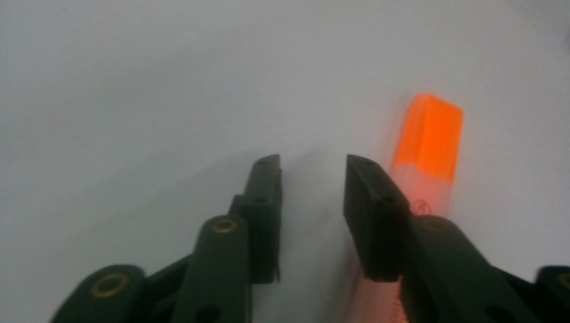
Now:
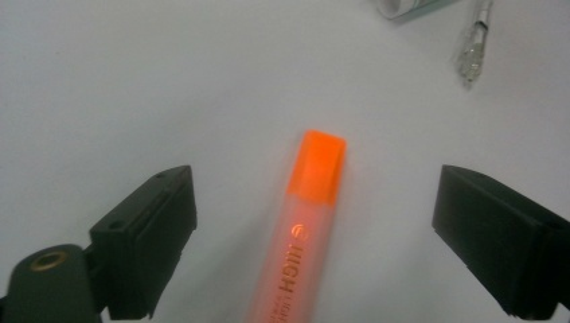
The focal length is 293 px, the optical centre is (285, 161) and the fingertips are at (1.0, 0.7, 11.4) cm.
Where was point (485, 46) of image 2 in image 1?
out of view
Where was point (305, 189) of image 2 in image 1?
[424, 161]
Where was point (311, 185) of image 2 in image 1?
[431, 157]
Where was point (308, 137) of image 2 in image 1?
[423, 103]
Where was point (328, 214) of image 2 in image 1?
[448, 193]
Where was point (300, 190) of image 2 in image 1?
[419, 162]
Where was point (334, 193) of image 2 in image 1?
[453, 169]
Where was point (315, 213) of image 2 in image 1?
[435, 189]
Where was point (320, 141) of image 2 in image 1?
[438, 109]
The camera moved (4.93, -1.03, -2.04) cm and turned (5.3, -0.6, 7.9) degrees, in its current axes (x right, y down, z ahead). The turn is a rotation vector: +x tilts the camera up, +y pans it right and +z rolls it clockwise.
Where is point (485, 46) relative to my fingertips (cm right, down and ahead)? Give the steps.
In image 1: out of view, so can't triangulate
Depth by eye ≈ 22.0 cm
Right of the camera ≈ 15.3 cm
Down from the camera ≈ -8.8 cm
Offset = (right, down, depth) - fingertips = (15.3, -8.8, 22.0) - (1.0, 0.7, 11.4) = (14.3, -9.5, 10.6) cm
Between the fingers? no
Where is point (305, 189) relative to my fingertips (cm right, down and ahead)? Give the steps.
In image 1: (424, 161)
Lens distortion: small
Corrected for the turn = (424, 161) rotated by (-5.3, 0.6, -7.9) degrees = (428, 169)
Disparity in x = 428 - 305 = 123 px
Pixels from centre = 428 - 285 = 143 px
Depth = (focal length × move right - pixels from centre × move ahead) / disparity = (293 × 4.93 - 143 × (-2.04)) / 123 = (1444.49 - (-291.72)) / 123 = 1736.21 / 123 = 14.1 cm
Right of the camera = (x - centre x) × depth / focal length = (305 - 285) × 14.1 / 293 = 1.0 cm
Down from the camera = (y - centre y) × depth / focal length = (189 - 161) × 14.1 / 293 = 1.3 cm
Offset = (right, down, depth) - fingertips = (1.0, 1.3, 14.1) - (1.0, 0.7, 11.4) = (0.0, 0.6, 2.7) cm
Between the fingers? no
